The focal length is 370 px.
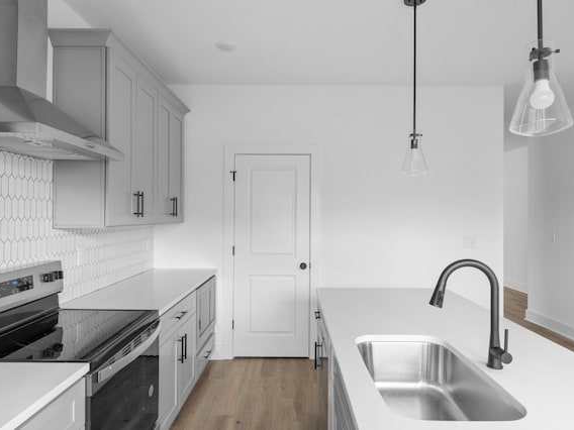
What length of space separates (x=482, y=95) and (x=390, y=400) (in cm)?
321

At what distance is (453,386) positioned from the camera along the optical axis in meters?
1.46

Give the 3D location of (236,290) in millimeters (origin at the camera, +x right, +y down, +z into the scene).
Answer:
(-488, 736, 3667)

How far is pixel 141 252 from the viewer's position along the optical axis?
11.1ft

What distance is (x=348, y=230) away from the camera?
144 inches

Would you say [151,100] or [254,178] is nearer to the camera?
[151,100]

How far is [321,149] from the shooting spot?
3647 mm

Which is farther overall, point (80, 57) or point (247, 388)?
point (247, 388)

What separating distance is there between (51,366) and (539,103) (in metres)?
1.78

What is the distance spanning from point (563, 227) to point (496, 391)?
13.4 feet

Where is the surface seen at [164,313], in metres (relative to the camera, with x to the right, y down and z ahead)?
(-0.71, 0.57, 2.17)

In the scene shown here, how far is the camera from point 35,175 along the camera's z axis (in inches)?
80.6

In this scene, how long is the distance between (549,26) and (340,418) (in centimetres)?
279

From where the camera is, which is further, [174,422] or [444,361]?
[174,422]

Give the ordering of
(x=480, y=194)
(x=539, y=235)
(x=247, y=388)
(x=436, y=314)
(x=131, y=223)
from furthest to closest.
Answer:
(x=539, y=235) → (x=480, y=194) → (x=247, y=388) → (x=131, y=223) → (x=436, y=314)

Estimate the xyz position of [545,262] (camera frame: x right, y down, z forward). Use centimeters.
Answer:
(324, 60, 464)

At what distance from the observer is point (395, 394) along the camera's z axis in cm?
157

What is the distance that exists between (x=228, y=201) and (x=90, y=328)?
205 centimetres

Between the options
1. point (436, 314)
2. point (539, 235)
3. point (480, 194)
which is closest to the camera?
point (436, 314)

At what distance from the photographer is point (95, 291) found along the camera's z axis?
8.40 feet

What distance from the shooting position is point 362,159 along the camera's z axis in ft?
12.0

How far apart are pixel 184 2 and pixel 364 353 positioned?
220cm

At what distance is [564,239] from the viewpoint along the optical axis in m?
4.31
